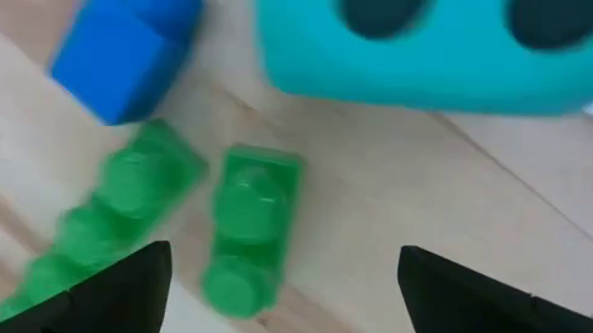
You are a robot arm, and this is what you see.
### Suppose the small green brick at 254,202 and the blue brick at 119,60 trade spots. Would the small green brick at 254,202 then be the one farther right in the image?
no

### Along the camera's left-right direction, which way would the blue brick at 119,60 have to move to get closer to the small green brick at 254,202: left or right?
right

